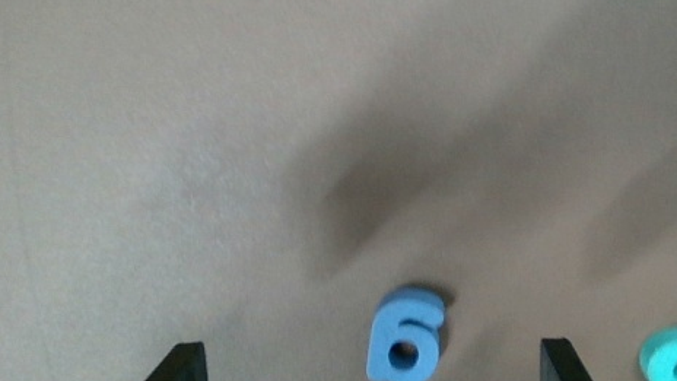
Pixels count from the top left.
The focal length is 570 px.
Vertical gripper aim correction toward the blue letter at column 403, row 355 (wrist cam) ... down
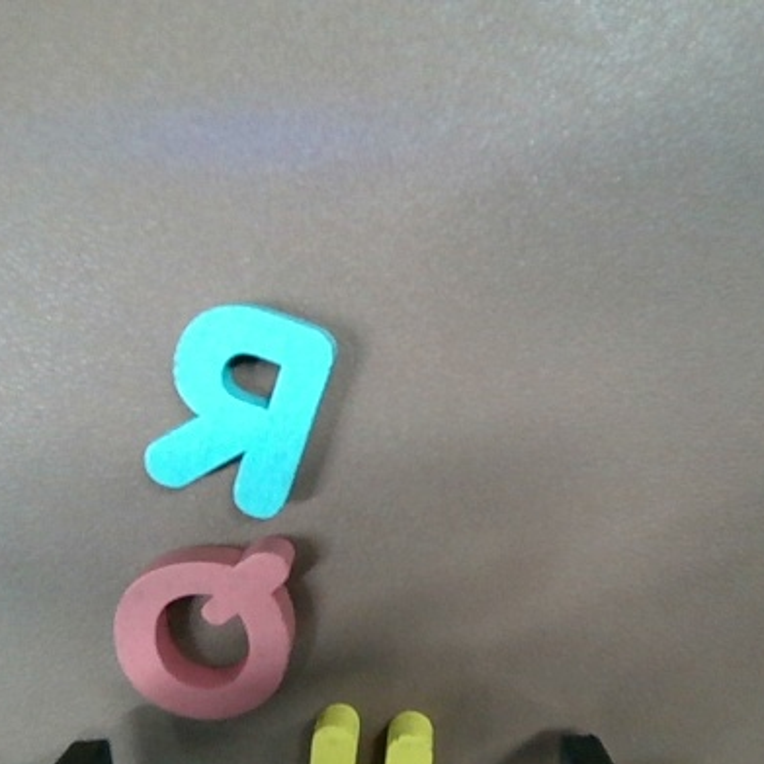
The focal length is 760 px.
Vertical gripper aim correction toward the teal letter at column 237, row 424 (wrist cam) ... up
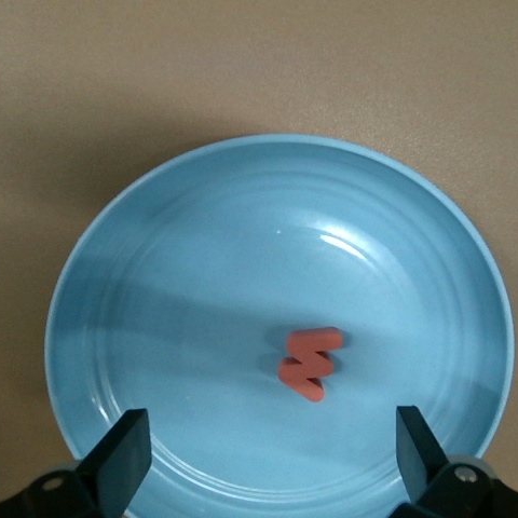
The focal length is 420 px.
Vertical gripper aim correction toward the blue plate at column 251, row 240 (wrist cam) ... up
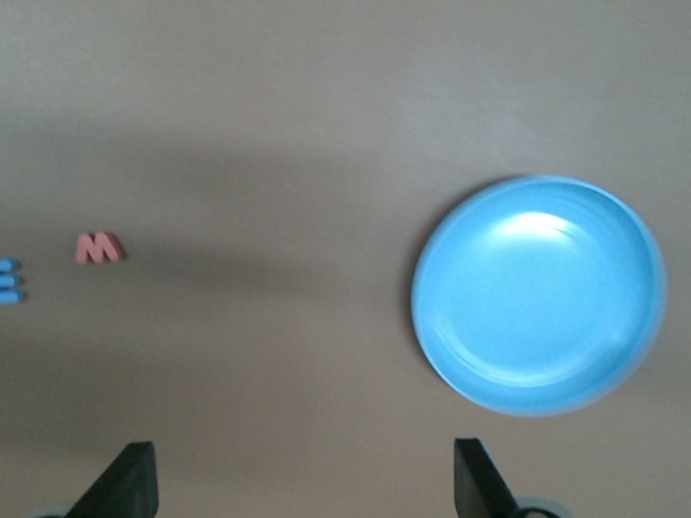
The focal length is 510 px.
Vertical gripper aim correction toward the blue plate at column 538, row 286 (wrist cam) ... up
